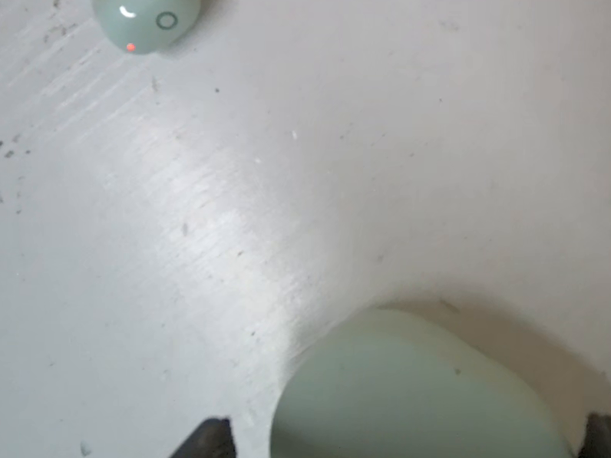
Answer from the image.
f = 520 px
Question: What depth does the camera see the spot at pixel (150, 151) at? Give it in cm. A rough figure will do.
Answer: approximately 13 centimetres

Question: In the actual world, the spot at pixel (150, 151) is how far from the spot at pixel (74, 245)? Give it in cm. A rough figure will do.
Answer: approximately 3 centimetres

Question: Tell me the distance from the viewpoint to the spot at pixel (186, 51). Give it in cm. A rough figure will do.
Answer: approximately 12 centimetres

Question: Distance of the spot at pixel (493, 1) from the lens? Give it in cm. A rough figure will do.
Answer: approximately 10 centimetres

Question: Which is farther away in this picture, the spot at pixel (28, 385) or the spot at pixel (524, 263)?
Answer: the spot at pixel (28, 385)

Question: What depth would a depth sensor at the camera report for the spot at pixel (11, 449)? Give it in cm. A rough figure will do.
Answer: approximately 15 centimetres

